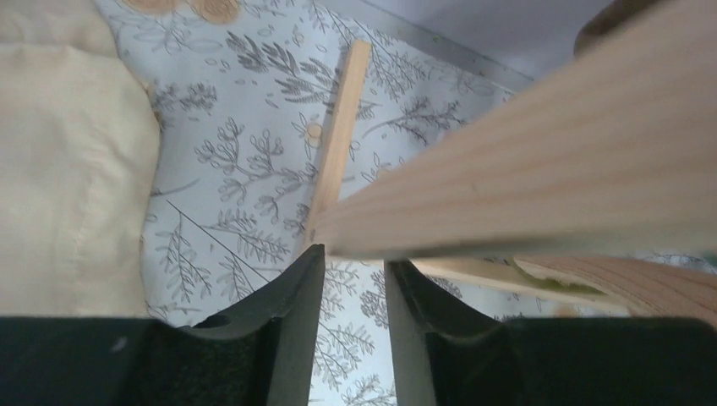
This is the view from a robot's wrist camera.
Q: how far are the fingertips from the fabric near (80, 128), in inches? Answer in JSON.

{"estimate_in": 5.9}

